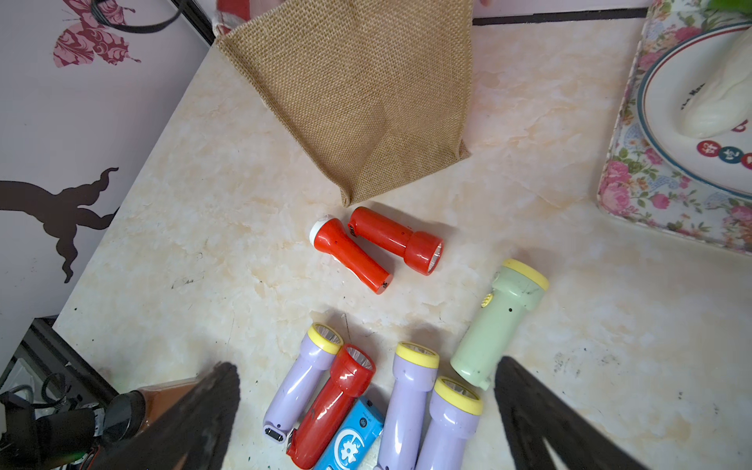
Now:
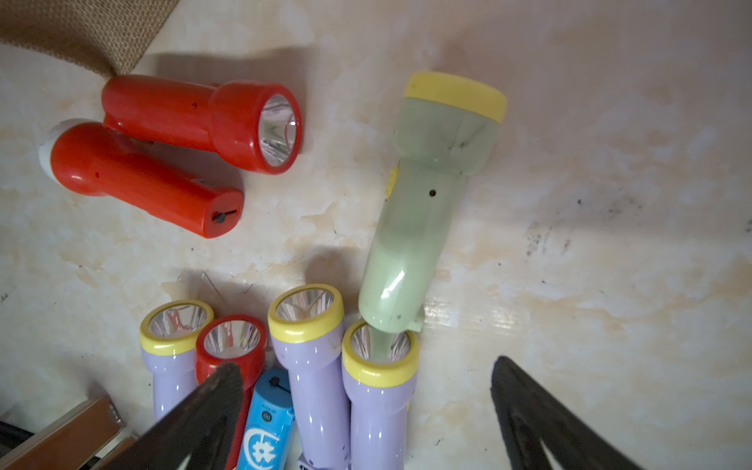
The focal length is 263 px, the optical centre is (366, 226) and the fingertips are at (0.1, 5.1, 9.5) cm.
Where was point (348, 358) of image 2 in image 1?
[443, 387]
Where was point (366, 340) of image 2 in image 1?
[451, 385]
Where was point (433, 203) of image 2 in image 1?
[510, 315]
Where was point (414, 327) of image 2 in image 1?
[484, 385]
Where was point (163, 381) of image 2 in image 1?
[305, 368]
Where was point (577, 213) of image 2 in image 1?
[583, 355]
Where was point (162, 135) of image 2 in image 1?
[373, 238]
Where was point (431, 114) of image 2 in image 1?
[516, 276]
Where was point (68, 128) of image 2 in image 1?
[330, 218]
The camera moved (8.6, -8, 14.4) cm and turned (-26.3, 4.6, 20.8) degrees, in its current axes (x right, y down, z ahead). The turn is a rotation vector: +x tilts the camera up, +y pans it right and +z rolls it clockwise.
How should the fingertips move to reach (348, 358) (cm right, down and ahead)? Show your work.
Same point in image 1: (443, 387)
Lens distortion: small
With the camera's turn undone = (443, 387) rotated by (26.3, -4.6, -20.8) degrees = (437, 223)
Disparity in y = 223 − 358 = -135 px
Pixels from centre = 223 − 226 = -3 px
Depth = (focal length × move down − pixels from centre × move ahead) ÷ disparity = (263 × (-8) − (-3) × 14.4) ÷ (-135) = (-2104 − (-43.2)) ÷ (-135) = -2060.8 ÷ (-135) = 15.3 cm
Right of the camera ≈ -1.0 cm
Down from the camera ≈ 7.2 cm
From the fingertips = (right, down, depth) − fingertips = (-1.0, 7.2, 15.3) − (0.1, 5.1, 9.5) = (-1.1, 2.1, 5.8) cm
Between the fingers? no
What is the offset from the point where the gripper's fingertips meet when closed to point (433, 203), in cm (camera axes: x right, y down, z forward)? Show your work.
Same point in image 1: (510, 315)
Lens distortion: small, but non-square pixels can throw off triangulation
Depth ≈ 12.2 cm
Right of the camera = (x − centre x) × depth ÷ focal length = (433 − 366) × 12.2 ÷ 263 = 3.1 cm
Down from the camera = (y − centre y) × depth ÷ focal length = (203 − 226) × 12.2 ÷ 263 = -1.1 cm
From the fingertips = (right, down, depth) − fingertips = (3.1, -1.1, 12.2) − (0.1, 5.1, 9.5) = (3.0, -6.2, 2.7) cm
Between the fingers? no
